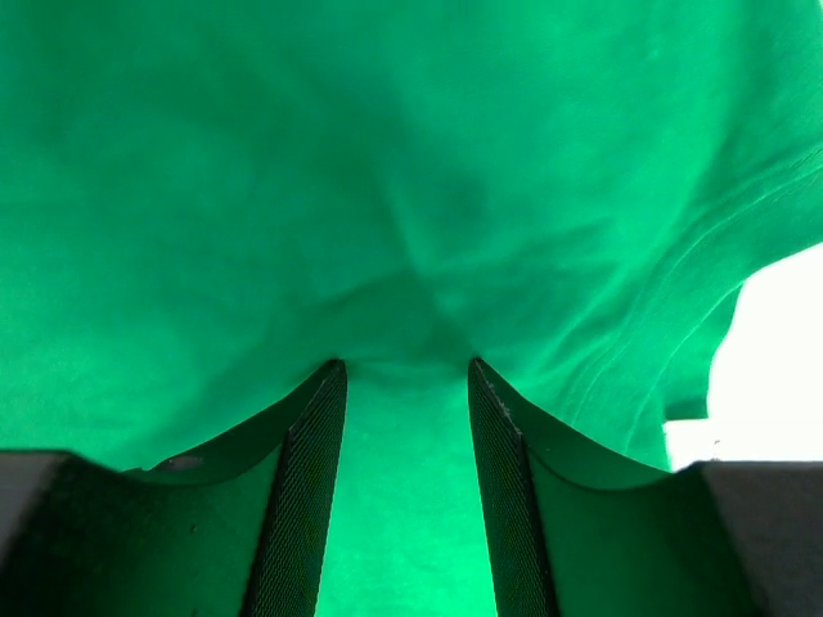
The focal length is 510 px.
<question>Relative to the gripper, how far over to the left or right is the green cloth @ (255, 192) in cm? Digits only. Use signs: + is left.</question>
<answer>3.6</answer>
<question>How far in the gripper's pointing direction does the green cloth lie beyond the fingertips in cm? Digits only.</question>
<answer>1.9</answer>
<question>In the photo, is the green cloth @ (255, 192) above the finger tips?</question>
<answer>yes</answer>
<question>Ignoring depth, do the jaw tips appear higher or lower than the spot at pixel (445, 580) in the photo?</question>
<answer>higher</answer>
